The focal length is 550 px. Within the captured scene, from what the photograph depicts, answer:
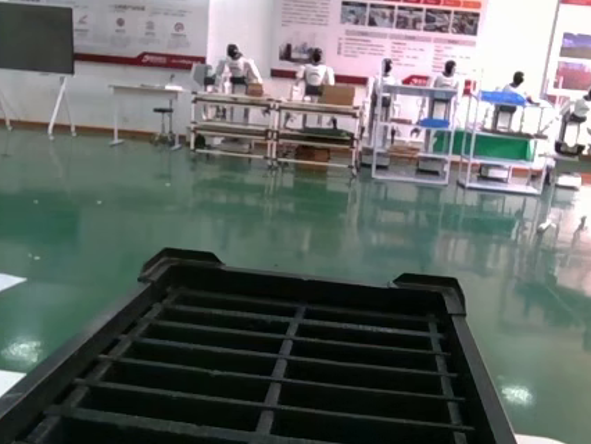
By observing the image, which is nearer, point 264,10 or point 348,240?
point 348,240

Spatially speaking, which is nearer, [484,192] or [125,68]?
[484,192]

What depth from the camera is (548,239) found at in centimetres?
443.3

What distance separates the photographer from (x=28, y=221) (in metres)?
3.69

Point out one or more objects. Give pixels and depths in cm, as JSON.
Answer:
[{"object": "wall posters", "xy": [378, 21], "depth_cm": 672.6}]

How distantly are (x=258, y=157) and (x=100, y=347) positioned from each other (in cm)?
629.4

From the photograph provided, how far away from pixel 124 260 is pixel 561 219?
4.09 m

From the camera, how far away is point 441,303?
21.84 inches

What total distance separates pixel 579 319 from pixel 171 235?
253.5cm

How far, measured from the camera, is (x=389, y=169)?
261.96 inches

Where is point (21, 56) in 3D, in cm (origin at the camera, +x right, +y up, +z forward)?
(-319.9, 193.4, 653.4)

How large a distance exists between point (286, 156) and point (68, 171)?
8.154ft

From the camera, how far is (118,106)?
7.02 m

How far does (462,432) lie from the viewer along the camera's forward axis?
0.36m

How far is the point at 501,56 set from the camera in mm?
6674

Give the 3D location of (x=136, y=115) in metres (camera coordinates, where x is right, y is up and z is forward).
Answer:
(-2.009, 1.340, 7.034)

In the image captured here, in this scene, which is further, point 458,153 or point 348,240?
point 458,153

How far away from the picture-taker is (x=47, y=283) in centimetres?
272.7
